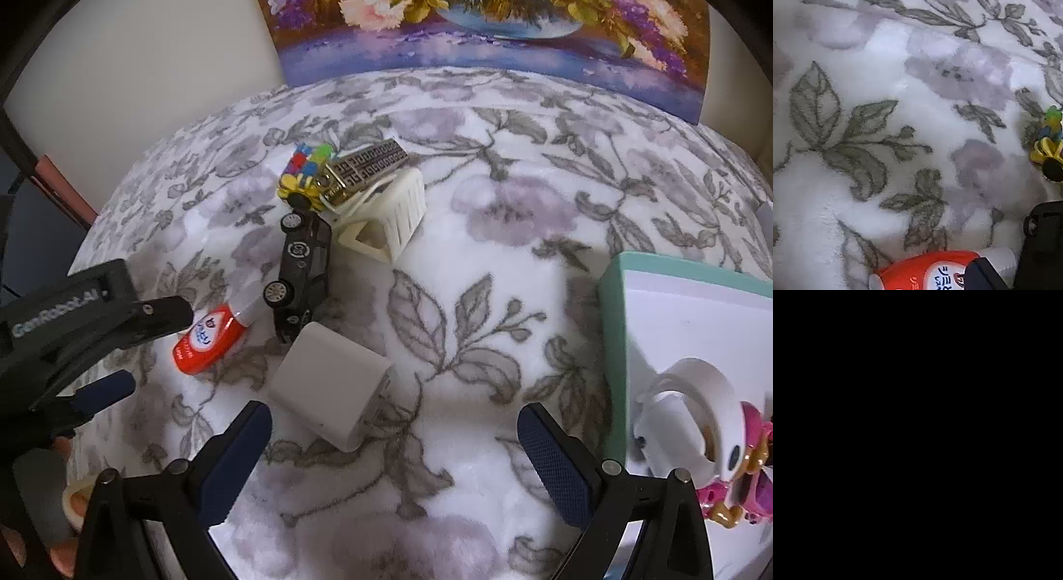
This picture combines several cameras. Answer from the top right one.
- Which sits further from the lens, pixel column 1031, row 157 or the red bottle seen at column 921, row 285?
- I think pixel column 1031, row 157.
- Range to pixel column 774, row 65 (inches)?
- Its depth is about 6.1 in.
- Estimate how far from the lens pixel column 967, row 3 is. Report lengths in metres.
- That's 0.235 m.
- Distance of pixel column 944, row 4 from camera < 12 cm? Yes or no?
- No.
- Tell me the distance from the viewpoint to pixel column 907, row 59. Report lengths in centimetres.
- I'd estimate 18.6 cm.
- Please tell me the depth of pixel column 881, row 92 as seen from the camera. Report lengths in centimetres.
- 17.2 cm.
